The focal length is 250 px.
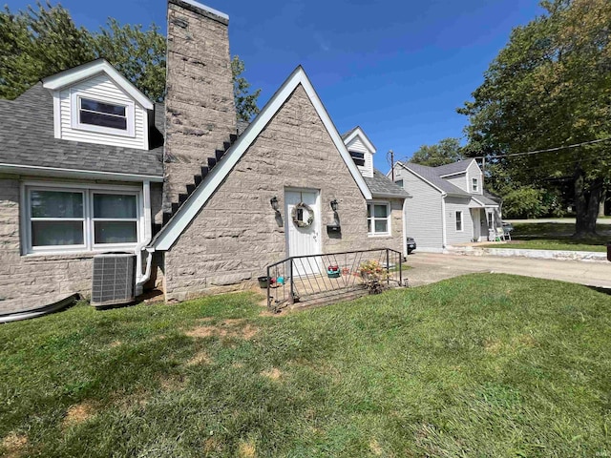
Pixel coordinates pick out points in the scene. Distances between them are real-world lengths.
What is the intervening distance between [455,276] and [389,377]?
21.5 ft

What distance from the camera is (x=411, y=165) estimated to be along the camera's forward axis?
20078 millimetres

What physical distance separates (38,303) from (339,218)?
7.91m

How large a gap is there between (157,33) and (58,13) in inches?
229

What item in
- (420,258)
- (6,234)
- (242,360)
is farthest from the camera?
(420,258)

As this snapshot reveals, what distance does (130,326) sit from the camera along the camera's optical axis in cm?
445

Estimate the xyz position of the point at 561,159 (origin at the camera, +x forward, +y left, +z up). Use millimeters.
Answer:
(16750, -17158, 4633)

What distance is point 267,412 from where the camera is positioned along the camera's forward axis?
7.79 ft

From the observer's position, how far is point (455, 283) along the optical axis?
682 centimetres

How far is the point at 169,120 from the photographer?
22.1 ft

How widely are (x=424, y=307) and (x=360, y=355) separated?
232 cm

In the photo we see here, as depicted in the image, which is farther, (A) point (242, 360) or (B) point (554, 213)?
(B) point (554, 213)

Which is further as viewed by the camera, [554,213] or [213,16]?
[554,213]

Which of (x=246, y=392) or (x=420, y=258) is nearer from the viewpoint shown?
(x=246, y=392)

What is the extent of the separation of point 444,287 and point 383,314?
2771mm

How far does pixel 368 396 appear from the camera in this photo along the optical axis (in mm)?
2592

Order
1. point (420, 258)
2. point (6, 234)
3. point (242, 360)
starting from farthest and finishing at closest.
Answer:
point (420, 258), point (6, 234), point (242, 360)

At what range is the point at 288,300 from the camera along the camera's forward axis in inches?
210

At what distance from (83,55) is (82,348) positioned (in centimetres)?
2142

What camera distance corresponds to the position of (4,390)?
271 centimetres

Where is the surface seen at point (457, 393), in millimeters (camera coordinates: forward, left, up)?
(2588, -1575, -1703)

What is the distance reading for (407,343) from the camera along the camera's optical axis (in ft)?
12.0

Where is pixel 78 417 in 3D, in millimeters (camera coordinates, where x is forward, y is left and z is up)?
(2361, 2140, -1779)
